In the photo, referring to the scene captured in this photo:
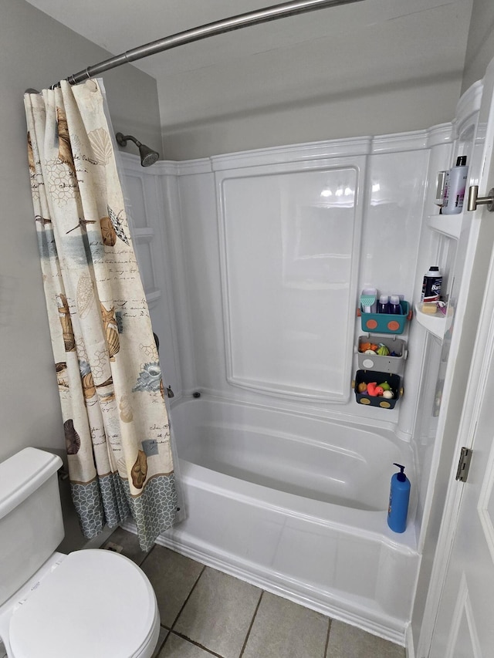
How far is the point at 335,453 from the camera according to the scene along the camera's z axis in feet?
6.59

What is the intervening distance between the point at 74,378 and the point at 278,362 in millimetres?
1178

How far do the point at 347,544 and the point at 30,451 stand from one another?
128 cm

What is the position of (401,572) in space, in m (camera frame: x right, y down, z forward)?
(0.57, 0.90, 1.26)

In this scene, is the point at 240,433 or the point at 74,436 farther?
the point at 240,433

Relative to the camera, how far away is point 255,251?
1.99 meters

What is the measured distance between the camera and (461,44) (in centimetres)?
141

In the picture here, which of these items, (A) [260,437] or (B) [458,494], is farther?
(A) [260,437]

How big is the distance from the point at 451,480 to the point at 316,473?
1259mm

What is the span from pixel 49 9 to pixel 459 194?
5.48 ft

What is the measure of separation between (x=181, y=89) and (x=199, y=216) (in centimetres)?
69

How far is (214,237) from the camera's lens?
2074 mm

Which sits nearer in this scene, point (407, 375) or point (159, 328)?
point (407, 375)

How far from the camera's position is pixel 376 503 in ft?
5.84

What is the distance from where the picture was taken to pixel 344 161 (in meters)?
1.66

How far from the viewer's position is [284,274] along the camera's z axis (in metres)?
1.95

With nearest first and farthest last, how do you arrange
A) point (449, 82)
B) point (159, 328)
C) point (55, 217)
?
point (55, 217), point (449, 82), point (159, 328)

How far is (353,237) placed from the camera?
5.75 ft

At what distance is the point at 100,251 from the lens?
1.22 metres

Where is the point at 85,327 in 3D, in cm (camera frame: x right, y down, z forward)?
(-61, -1, 128)

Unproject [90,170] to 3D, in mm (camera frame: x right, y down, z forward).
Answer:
(-550, -560, 1199)

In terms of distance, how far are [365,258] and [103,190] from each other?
127 cm

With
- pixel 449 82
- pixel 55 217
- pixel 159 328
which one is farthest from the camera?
pixel 159 328
